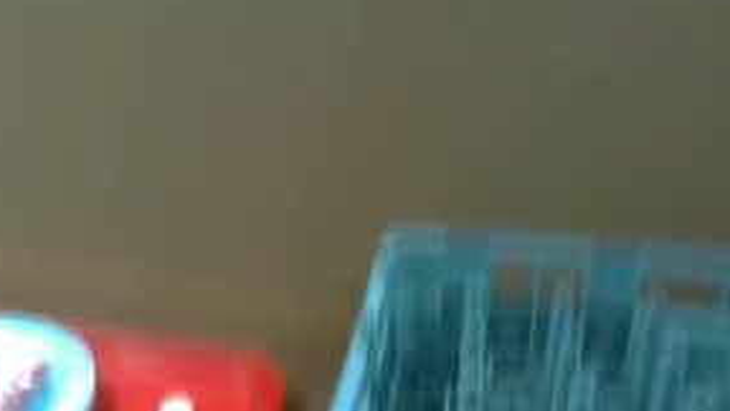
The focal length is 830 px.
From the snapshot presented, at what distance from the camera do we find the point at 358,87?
2.072 feet

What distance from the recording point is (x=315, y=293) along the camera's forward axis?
2.287 ft

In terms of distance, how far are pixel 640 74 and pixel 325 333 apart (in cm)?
29.3

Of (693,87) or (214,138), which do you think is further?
(214,138)

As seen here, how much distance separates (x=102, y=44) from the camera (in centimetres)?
66.1

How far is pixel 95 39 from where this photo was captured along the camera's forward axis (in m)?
0.661

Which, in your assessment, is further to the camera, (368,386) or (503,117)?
(503,117)

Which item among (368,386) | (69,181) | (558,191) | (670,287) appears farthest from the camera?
(69,181)

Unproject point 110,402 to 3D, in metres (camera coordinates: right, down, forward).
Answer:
(-0.166, 0.127, 0.529)

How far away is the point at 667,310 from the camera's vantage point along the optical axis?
55.8 centimetres

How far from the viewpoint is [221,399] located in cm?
53.9

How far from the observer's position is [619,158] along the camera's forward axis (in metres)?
0.614

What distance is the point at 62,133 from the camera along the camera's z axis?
0.698 m

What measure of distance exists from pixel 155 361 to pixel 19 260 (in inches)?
9.57

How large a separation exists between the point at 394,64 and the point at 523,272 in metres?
0.180

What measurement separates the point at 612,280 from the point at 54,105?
469mm

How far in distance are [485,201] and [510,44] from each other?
4.78 inches

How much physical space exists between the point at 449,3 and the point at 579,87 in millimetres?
110

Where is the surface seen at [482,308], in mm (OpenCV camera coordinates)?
(76, 67, 557)

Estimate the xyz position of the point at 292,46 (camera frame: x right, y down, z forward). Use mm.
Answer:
(-57, -123, 631)

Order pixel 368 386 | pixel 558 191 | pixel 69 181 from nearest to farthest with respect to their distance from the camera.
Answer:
pixel 368 386 → pixel 558 191 → pixel 69 181

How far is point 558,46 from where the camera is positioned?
1.950 ft
